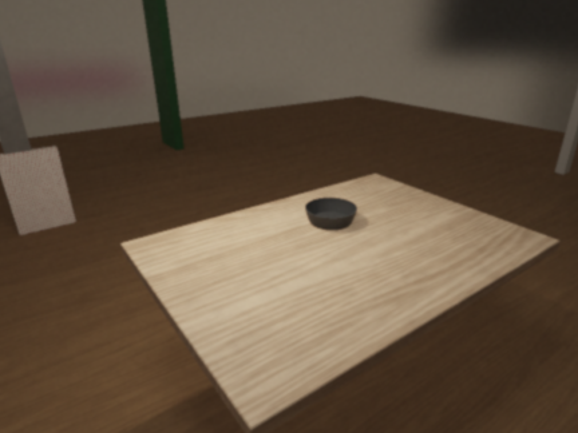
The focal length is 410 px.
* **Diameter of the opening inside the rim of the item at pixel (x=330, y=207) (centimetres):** 13.8 cm
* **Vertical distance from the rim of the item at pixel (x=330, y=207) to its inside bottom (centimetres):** 4.0 cm
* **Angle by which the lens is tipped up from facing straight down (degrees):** 65 deg
